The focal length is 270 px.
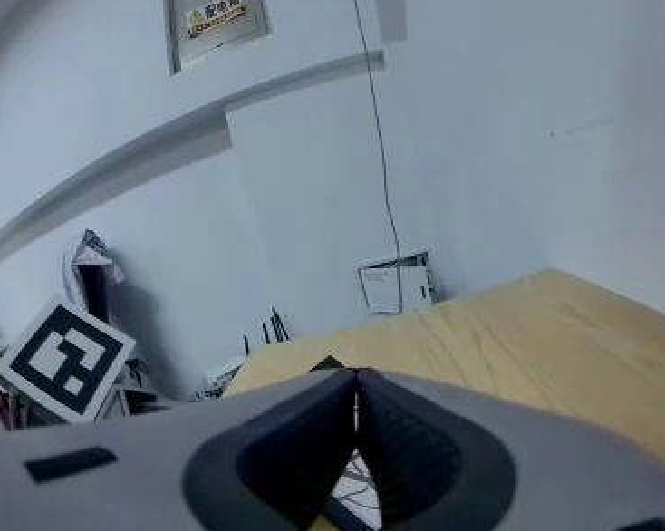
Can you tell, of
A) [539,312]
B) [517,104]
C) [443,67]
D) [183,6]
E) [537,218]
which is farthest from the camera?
[183,6]

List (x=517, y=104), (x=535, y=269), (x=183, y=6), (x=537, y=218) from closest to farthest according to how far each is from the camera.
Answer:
(x=517, y=104) < (x=537, y=218) < (x=535, y=269) < (x=183, y=6)

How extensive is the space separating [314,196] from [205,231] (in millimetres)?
540

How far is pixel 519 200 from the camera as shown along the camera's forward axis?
1.592 ft

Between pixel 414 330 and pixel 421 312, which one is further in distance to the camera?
pixel 421 312

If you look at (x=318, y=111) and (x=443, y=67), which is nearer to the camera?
(x=443, y=67)

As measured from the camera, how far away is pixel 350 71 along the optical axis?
874mm

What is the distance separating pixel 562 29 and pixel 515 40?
11.4 cm

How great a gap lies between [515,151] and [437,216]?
0.51m

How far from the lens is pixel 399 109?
89.3 centimetres

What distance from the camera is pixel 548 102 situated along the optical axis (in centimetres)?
30.7

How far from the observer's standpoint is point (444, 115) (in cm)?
68.7

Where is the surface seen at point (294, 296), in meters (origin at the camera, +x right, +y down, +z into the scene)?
(-0.155, 0.126, 1.116)

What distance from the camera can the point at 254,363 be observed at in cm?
45.3

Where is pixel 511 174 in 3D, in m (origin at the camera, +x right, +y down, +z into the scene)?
(0.372, -0.184, 0.479)

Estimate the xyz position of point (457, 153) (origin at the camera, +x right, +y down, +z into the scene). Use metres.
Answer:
(0.358, -0.320, 0.695)

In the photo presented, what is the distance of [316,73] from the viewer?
88.0 centimetres

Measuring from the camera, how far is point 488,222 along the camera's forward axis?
650 mm

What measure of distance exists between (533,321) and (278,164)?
945 millimetres

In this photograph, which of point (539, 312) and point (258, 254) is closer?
point (539, 312)

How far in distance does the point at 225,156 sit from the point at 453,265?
1035 mm

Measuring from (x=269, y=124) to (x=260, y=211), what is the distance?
0.34m

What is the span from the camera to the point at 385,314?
3.487ft
